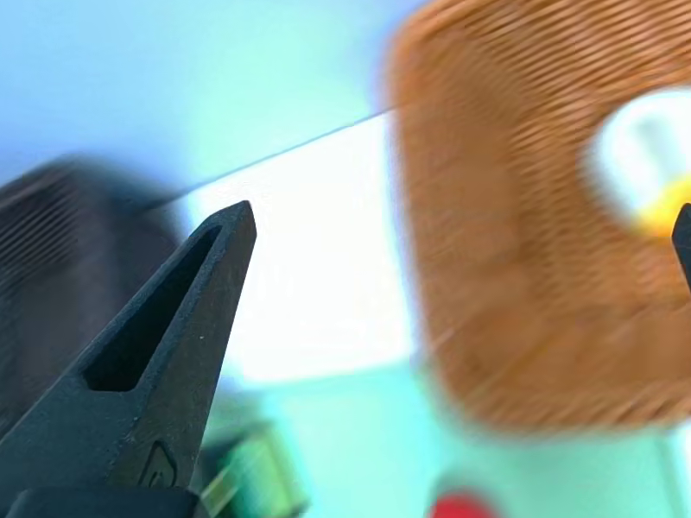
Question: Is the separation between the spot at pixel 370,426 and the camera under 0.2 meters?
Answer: No

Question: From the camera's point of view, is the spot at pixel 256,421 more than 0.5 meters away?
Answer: No

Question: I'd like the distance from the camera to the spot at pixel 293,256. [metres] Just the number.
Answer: 0.410

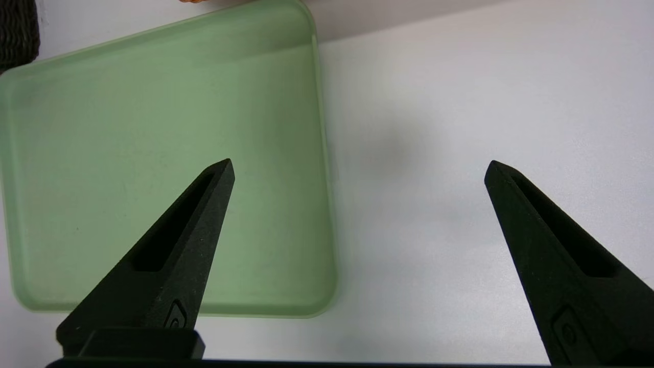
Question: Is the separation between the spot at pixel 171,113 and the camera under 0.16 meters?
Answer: No

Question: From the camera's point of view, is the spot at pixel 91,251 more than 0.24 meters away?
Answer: Yes

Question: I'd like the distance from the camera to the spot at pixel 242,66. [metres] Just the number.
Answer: 0.299

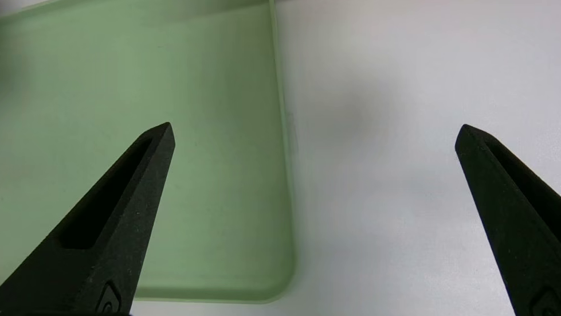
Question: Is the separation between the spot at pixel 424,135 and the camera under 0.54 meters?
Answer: Yes

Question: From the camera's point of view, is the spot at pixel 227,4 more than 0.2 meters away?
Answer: Yes

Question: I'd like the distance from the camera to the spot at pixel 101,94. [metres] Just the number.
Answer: 0.334

